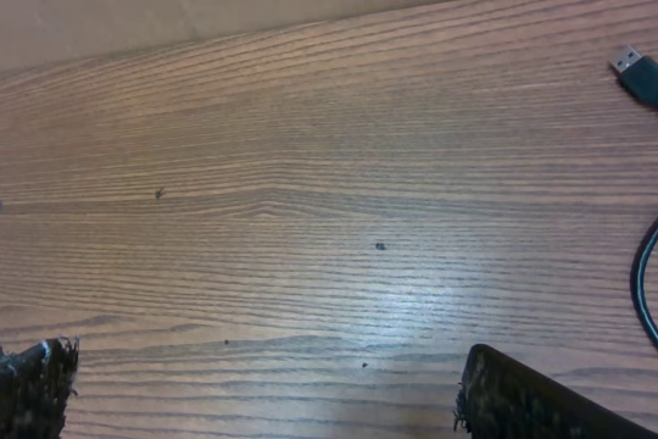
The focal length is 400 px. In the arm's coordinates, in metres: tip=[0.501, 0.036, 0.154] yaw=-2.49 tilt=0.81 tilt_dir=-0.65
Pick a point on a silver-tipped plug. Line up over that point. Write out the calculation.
Silver-tipped plug: at (640, 70)
Where the gripper would land: (347, 362)
Gap right in the picture ≈ 0.188 m
Gap up in the picture ≈ 0.167 m
Picture right, in the arm's axes = (cos(yaw), sin(yaw)) = (cos(-2.49), sin(-2.49)) = (-0.795, -0.606)
Picture up, in the arm's axes = (-sin(yaw), cos(yaw)) = (0.606, -0.795)
Move = gap right · picture right + gap up · picture up = 0.188 · (-0.795, -0.606) + 0.167 · (0.606, -0.795) = (-0.048, -0.247) m
Target = tip + move = (0.501, 0.036) + (-0.048, -0.247) = (0.453, -0.211) m
Distance to move = √((-0.048)² + (-0.247)²) = 0.252 m
Lined up before moving (within 0.02 m)? 0.252 ≥ 0.02, so no
